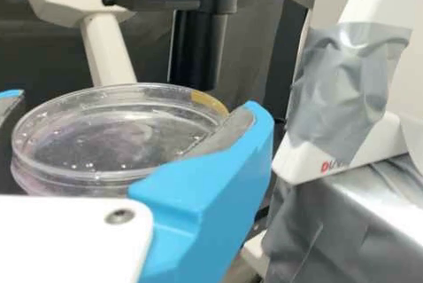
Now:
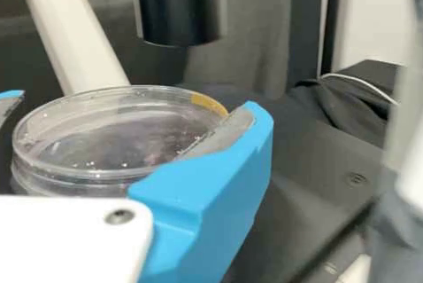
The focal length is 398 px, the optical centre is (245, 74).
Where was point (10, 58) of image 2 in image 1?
[38, 64]
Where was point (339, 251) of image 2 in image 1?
[264, 219]
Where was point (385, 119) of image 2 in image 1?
hidden
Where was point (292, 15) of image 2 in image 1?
[272, 57]
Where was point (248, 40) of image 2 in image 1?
[232, 73]
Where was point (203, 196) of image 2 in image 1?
on the gripper
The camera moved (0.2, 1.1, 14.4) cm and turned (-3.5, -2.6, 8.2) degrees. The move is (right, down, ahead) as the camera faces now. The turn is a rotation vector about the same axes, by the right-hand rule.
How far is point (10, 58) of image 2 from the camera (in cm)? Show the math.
Match in image 1: (38, 64)
Lens distortion: small
Without the rotation = (38, 64) rotated by (3.5, 2.6, -8.2) degrees = (59, 68)
Disparity in x = 59 - 10 = 49 px
Pixels from centre = 59 - 245 = -186 px
Depth = (focal length * move right - pixels from centre * move ahead) / disparity = (398 * 0.2 - (-186) * 14.4) / 49 = (79.6 - (-2678.4)) / 49 = 2758 / 49 = 56.3 cm
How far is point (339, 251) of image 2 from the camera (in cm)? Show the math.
Match in image 1: (264, 219)
Lens distortion: small
Without the rotation = (264, 219) rotated by (3.5, 2.6, -8.2) degrees = (300, 187)
Disparity in y = 187 - 251 = -64 px
Pixels from centre = 187 - 74 = 113 px
Depth = (focal length * move down - pixels from centre * move ahead) / disparity = (398 * 1.1 - 113 * 14.4) / (-64) = (437.8 - 1627.2) / (-64) = -1189.4 / (-64) = 18.6 cm
